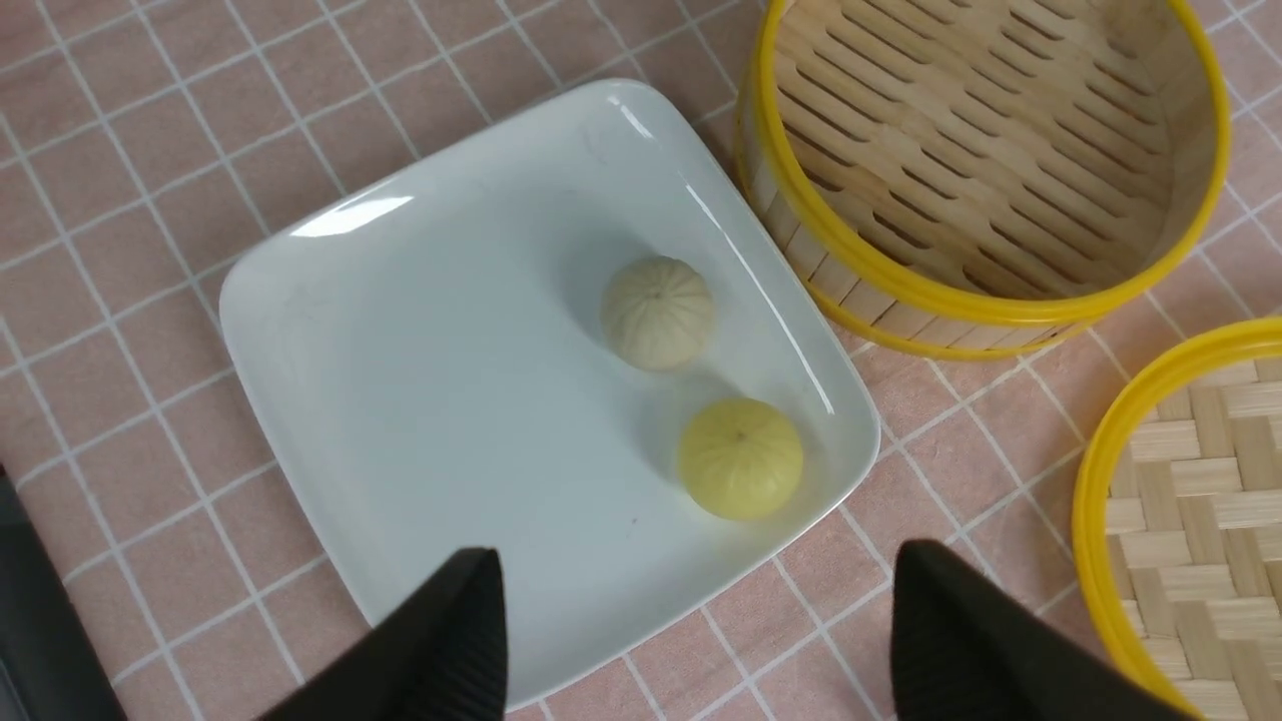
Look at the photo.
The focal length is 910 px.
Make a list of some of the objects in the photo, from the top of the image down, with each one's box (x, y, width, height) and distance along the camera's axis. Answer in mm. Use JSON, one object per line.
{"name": "bamboo steamer basket", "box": [736, 0, 494, 359], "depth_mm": 446}
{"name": "white rectangular tray", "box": [220, 81, 658, 626], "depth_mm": 424}
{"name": "woven bamboo steamer lid", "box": [1073, 318, 209, 403], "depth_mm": 426}
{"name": "black plastic object", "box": [0, 468, 126, 253], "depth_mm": 375}

